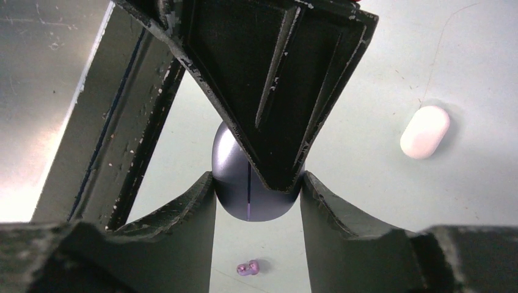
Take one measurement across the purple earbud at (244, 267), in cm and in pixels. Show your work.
Real size ≈ 3.0 cm
Endpoints: (236, 268), (258, 267)
Size in pixels = √((258 − 236)² + (268 − 267)²) = 22 px
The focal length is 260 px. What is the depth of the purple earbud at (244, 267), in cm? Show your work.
Depth = focal length × real size / size in pixels = 260 × 3.0 / 22 = 35.5 cm
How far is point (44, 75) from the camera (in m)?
0.396
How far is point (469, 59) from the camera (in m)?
0.323
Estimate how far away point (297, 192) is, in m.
0.138
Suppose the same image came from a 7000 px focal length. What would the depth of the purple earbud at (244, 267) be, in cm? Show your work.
Depth = focal length × real size / size in pixels = 7000 × 3.0 / 22 = 954.5 cm
